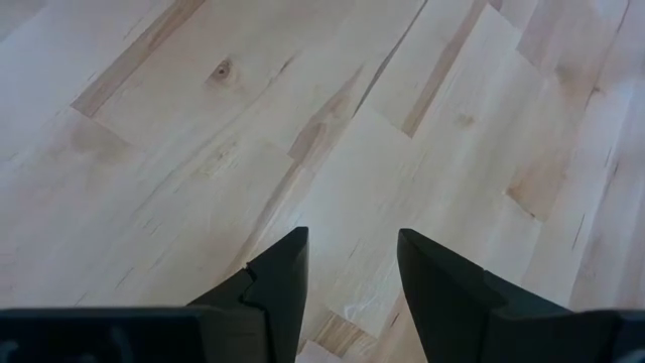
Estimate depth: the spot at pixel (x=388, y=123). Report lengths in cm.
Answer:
Roughly 23.5 cm.
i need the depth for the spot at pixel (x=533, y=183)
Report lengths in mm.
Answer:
I'd estimate 270 mm.
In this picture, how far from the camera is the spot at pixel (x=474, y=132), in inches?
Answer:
It's about 10.1 in away.
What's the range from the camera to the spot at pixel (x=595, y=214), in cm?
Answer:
Maybe 28.6 cm.
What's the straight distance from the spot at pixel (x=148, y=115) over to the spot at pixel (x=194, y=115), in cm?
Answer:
I'd say 2.4 cm.
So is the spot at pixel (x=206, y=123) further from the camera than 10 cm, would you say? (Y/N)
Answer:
Y
